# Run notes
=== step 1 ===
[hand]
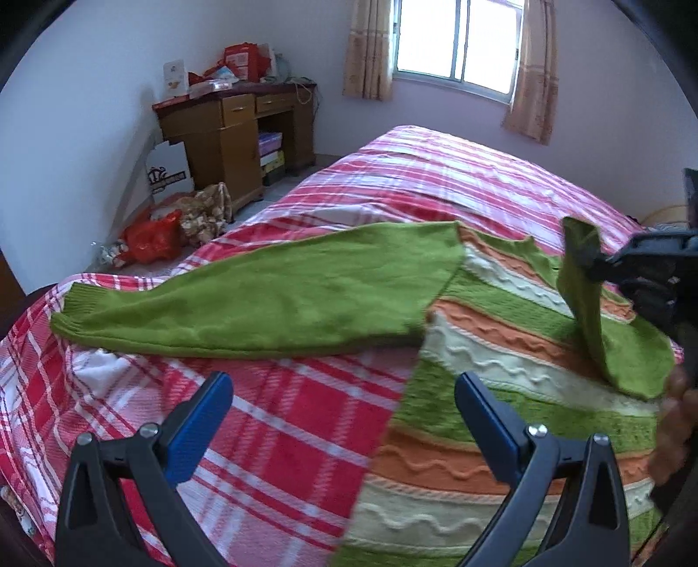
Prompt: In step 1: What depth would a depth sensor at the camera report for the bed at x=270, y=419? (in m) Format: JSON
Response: {"value_m": 0.144}

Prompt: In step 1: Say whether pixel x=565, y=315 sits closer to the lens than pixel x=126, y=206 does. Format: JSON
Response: {"value": true}

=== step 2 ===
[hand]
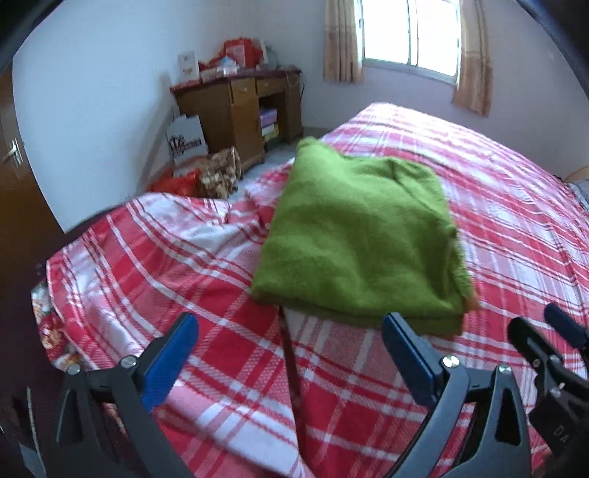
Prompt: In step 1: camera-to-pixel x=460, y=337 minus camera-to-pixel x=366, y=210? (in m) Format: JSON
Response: {"value_m": -0.121}

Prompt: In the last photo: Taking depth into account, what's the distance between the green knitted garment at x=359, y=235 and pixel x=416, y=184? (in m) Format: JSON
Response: {"value_m": 0.137}

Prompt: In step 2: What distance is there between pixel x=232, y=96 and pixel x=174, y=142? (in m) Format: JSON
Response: {"value_m": 0.559}

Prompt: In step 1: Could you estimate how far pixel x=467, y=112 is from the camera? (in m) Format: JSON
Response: {"value_m": 1.426}

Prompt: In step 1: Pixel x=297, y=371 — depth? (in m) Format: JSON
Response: {"value_m": 0.166}

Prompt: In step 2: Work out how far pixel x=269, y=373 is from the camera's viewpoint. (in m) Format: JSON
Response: {"value_m": 0.144}

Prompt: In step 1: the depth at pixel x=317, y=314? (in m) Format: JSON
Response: {"value_m": 0.190}

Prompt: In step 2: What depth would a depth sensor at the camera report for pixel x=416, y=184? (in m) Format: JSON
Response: {"value_m": 0.247}

